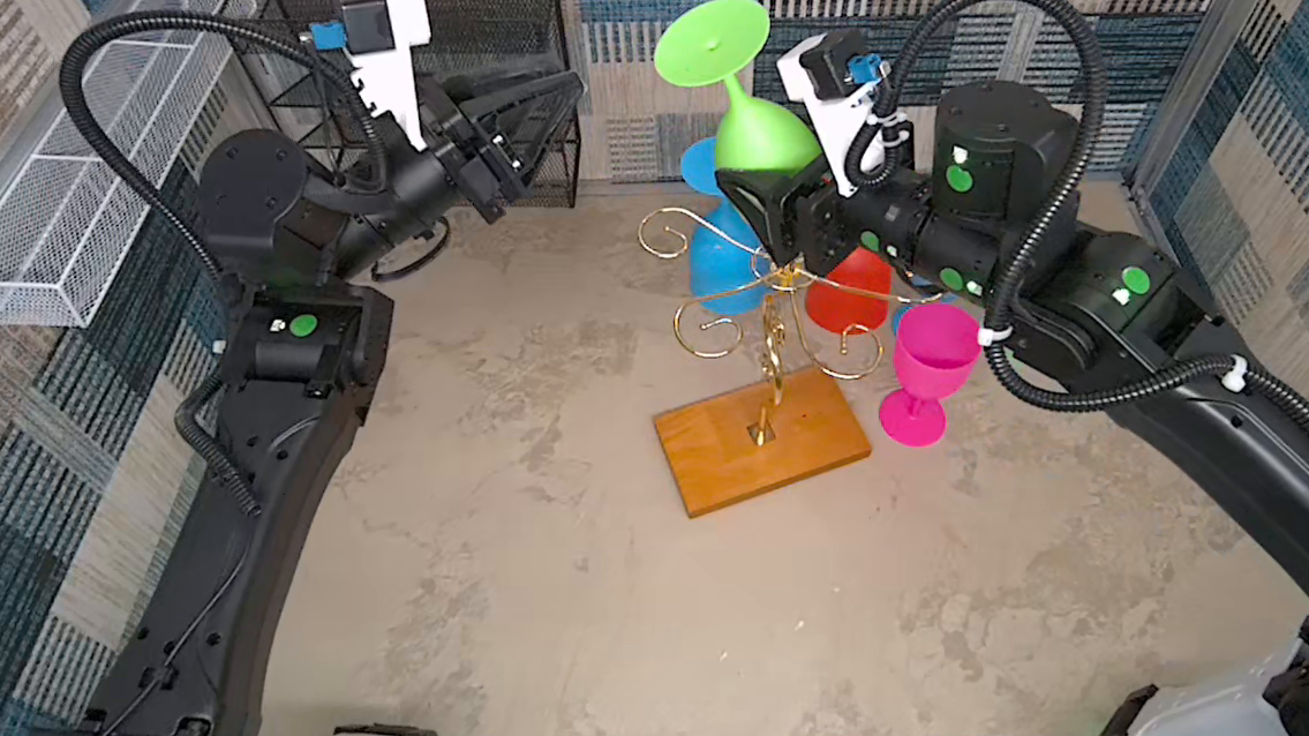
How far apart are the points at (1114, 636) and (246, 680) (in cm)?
77.1
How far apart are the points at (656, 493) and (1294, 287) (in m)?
0.739
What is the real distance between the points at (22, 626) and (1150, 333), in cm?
89.1
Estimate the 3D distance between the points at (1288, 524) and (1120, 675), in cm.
49.4
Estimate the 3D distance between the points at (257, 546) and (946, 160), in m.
0.403
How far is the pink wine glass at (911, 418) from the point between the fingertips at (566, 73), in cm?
60.5
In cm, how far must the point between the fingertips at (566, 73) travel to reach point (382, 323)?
19.8
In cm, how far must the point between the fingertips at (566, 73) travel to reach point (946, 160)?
25.5
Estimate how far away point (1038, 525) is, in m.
0.916
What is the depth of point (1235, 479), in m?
0.435
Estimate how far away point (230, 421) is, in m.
0.477
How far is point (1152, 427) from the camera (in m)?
0.451
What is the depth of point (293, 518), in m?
0.470
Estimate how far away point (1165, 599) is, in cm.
86.6
